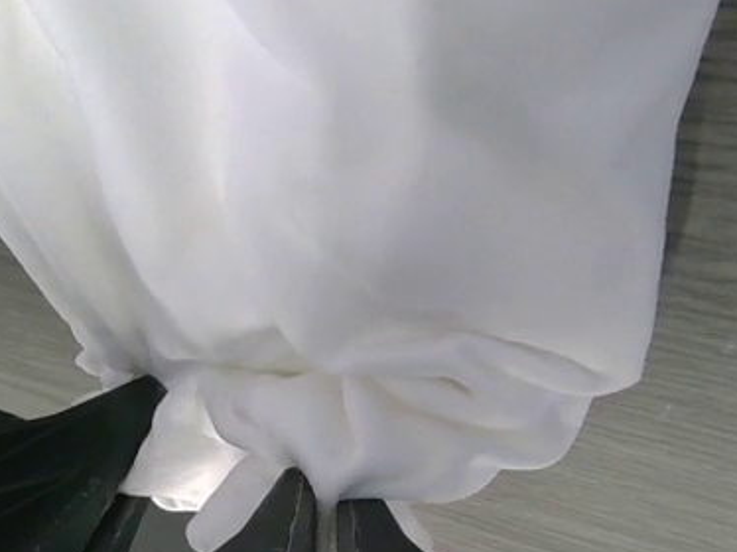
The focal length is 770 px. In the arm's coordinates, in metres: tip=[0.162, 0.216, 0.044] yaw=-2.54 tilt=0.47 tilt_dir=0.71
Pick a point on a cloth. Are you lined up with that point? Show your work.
Cloth: pixel (328, 174)
Where the gripper would land: (397, 367)
Offset right in the picture ≈ -0.011 m
Offset up in the picture ≈ 0.055 m
Picture right, in the arm's axes = (cos(yaw), sin(yaw)) = (cos(-2.54), sin(-2.54)) = (-0.824, -0.566)
Picture up, in the arm's axes = (-sin(yaw), cos(yaw)) = (0.566, -0.824)
Move = offset right × picture right + offset up × picture up = -0.011 × (-0.824, -0.566) + 0.055 × (0.566, -0.824) = (0.040, -0.039) m
Target = tip + move = (0.162, 0.216) + (0.040, -0.039) = (0.202, 0.177) m
Distance to move = √(0.040² + (-0.039)²) = 0.056 m
Lined up (within 0.02 m)? 0.056 ≥ 0.02, so no
